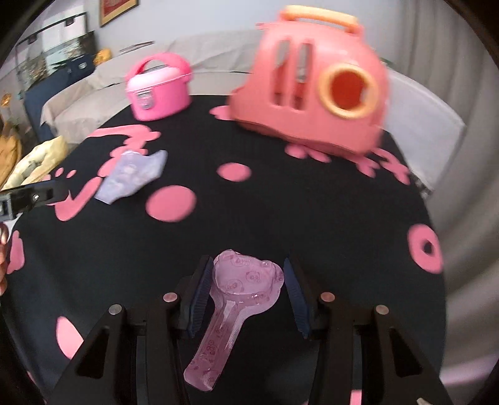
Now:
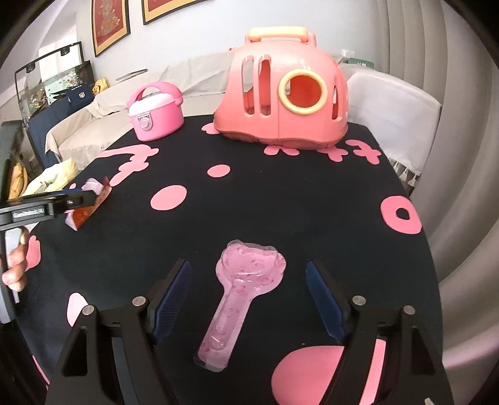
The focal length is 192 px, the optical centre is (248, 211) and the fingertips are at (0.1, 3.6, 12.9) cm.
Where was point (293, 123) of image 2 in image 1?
[328, 125]
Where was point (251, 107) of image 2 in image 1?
[279, 97]
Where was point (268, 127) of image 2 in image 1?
[298, 124]
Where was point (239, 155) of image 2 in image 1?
[257, 152]
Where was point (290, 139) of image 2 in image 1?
[322, 142]
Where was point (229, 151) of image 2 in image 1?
[244, 146]
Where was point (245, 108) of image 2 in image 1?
[271, 97]
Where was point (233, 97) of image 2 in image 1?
[258, 82]
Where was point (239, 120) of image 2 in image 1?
[263, 110]
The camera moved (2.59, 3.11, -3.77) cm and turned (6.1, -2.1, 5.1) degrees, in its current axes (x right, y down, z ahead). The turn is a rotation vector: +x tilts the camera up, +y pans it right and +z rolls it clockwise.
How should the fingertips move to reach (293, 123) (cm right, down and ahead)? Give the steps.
Match in image 1: (328, 125)
Lens distortion: too large to triangulate
Estimated depth ~ 21.7 cm
Right of the camera ~ 5.6 cm
Down from the camera ~ -10.9 cm
Offset = (right, down, depth) - fingertips = (5.6, -10.9, 21.7) - (0.1, 3.6, 12.9) = (5.5, -14.5, 8.8) cm
Between the fingers? no
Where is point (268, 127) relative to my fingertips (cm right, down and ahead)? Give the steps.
Match in image 1: (298, 124)
Lens distortion: large, but it has little effect on this depth
Corrected for the turn = (298, 124) rotated by (-6.1, 2.1, -5.1) degrees = (296, 143)
Parallax in x = 296 - 268 = 28 px
Pixels from centre = 296 - 248 = 48 px
Depth = (focal length * move right - pixels from centre * move ahead) / parallax = (192 * 2.59 - 48 * (-3.77)) / 28 = (497.28 - (-180.96)) / 28 = 678.24 / 28 = 24.2 cm
Right of the camera ~ 2.8 cm
Down from the camera ~ -11.4 cm
Offset = (right, down, depth) - fingertips = (2.8, -11.4, 24.2) - (0.1, 3.6, 12.9) = (2.7, -15.0, 11.3) cm
Between the fingers? no
